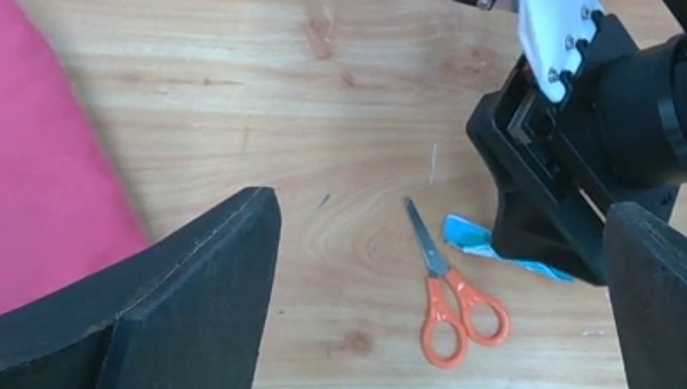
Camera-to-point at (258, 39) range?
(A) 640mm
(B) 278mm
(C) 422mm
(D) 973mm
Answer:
(C)
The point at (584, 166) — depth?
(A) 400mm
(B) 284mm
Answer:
(B)
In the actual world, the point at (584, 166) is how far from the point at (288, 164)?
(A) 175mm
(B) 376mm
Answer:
(A)
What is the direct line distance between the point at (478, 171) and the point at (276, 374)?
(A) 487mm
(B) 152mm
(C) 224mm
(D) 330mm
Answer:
(B)
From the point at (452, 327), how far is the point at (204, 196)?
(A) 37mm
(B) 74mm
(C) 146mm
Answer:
(C)
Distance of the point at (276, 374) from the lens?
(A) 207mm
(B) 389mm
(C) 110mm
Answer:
(B)
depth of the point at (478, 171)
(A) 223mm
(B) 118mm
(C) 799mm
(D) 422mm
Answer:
(D)
